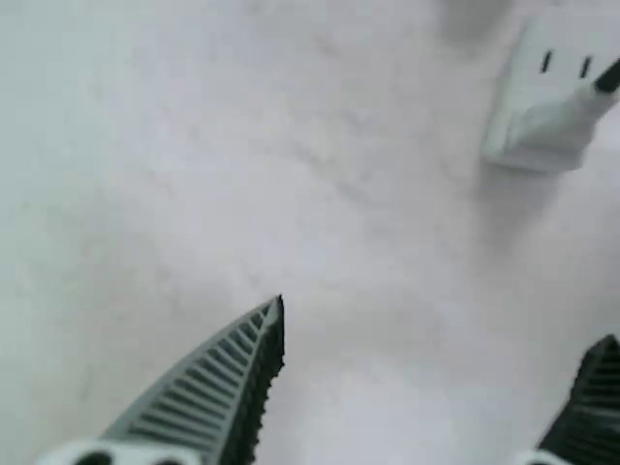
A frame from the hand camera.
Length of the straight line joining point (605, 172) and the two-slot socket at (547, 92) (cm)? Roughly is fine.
Approximately 4 cm.
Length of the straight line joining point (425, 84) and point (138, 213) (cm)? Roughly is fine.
Approximately 13 cm.
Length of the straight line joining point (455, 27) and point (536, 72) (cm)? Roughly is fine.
Approximately 3 cm.
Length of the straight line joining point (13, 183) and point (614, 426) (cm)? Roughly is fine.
Approximately 24 cm.
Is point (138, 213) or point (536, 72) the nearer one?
Point (536, 72).
